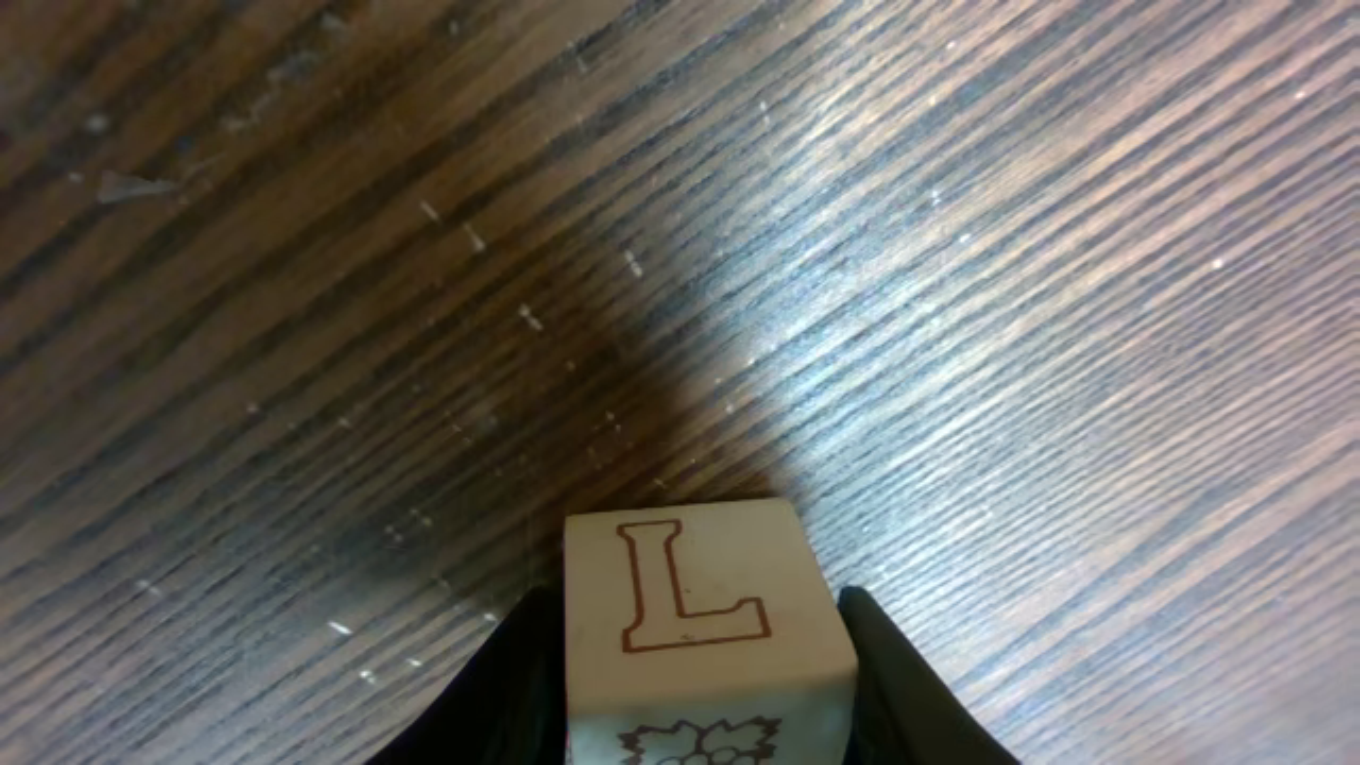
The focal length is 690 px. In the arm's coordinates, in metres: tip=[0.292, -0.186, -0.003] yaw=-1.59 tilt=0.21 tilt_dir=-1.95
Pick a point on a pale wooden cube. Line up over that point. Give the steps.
Pale wooden cube: pixel (710, 651)
Going straight down, the gripper lands at: (665, 584)
Offset right in the image ~ 0.002 m
Offset up in the image ~ 0.013 m, after correcting for the viewing angle (in raw pixels, the point is below the landing spot)
Image right, in the arm's axes = (cos(yaw), sin(yaw)) = (cos(-1.59), sin(-1.59)) = (-0.019, -1.000)
Image up, in the arm's axes = (-sin(yaw), cos(yaw)) = (1.000, -0.019)
Move = offset right * image right + offset up * image up = 0.002 * (-0.019, -1.000) + 0.013 * (1.000, -0.019) = (0.013, -0.002) m
New position = tip + move = (0.292, -0.186) + (0.013, -0.002) = (0.305, -0.188) m
Length of the move = sqrt(0.013**2 + (-0.002)**2) = 0.013 m
Lined up already (within 0.02 m)? 0.013 < 0.02, so yes
